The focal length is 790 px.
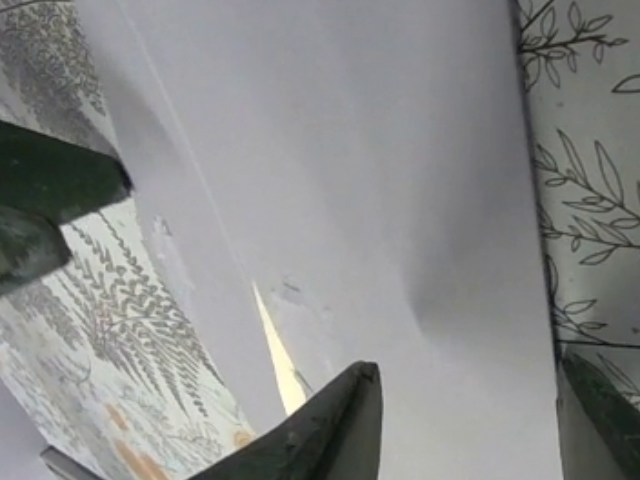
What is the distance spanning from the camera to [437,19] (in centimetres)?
12.3

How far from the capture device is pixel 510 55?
116 mm

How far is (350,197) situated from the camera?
167 millimetres

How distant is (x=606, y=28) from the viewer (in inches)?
3.97

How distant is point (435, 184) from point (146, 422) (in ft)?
1.022

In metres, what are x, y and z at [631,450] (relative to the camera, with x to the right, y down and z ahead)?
(0.038, 0.025, 0.089)

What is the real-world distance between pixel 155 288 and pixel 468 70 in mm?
192

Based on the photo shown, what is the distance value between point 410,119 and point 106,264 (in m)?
0.207

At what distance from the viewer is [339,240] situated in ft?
0.587

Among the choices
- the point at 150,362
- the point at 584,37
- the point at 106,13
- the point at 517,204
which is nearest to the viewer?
the point at 584,37

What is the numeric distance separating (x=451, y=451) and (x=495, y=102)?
103 millimetres

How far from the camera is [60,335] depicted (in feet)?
1.467

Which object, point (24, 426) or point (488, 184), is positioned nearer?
point (488, 184)

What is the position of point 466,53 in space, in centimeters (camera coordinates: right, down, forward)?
(2.3, -2.9, 12.2)

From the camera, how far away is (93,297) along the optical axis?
0.357 metres

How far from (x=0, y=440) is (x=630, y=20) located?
82.0 cm

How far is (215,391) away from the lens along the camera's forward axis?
0.307 meters

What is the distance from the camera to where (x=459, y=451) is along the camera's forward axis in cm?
19.0

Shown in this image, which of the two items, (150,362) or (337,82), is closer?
(337,82)

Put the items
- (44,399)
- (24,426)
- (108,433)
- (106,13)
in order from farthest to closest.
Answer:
(24,426) → (44,399) → (108,433) → (106,13)

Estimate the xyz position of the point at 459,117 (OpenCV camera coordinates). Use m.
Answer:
(0.023, -0.020, 0.130)

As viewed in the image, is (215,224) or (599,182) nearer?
(599,182)
